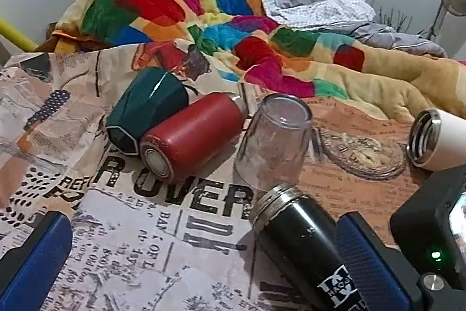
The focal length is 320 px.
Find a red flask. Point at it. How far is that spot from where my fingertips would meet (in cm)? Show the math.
Where the fingertips would meet: at (202, 207), depth: about 13.1 cm
Red flask: at (192, 135), depth: about 30.9 cm
Ahead = object depth - fingertip depth = 30.9 - 13.1 = 17.8 cm
Right of the fingertips: about -1.0 cm
Down from the fingertips: about -2.5 cm
Straight-line distance = sqrt(ahead^2 + right^2 + down^2) = sqrt(17.8^2 + (-1.0)^2 + (-2.5)^2) = 18.0 cm
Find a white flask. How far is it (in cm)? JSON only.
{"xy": [453, 146], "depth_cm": 31.0}
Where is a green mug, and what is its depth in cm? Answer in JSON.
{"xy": [146, 107], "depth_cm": 32.4}
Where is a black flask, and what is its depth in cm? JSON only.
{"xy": [304, 246], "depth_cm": 21.3}
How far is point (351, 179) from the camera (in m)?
0.344
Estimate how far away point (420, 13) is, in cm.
180.4
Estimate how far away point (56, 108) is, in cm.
55.6
